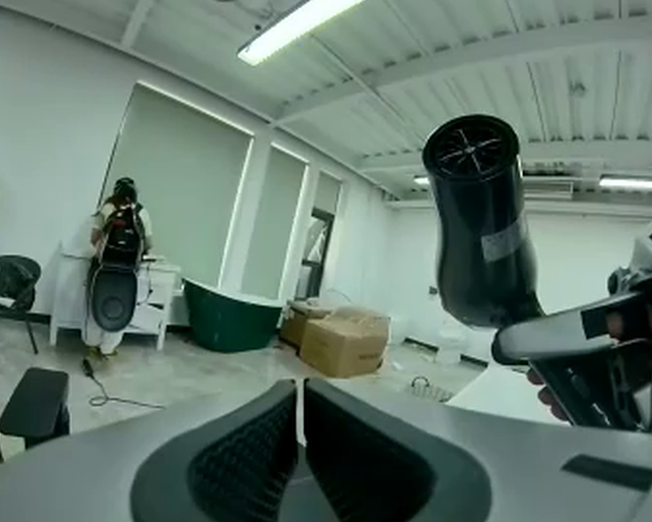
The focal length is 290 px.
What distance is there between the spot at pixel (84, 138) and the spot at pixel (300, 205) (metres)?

2.87

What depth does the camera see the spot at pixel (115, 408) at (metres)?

1.35

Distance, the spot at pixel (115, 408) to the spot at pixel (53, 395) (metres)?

1.71

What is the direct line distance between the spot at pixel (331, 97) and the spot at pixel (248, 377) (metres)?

2.78

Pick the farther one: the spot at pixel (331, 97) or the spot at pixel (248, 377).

spot at pixel (331, 97)

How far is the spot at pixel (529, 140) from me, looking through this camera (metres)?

2.86

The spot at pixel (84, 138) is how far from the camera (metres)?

2.04

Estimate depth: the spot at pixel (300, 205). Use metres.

4.19

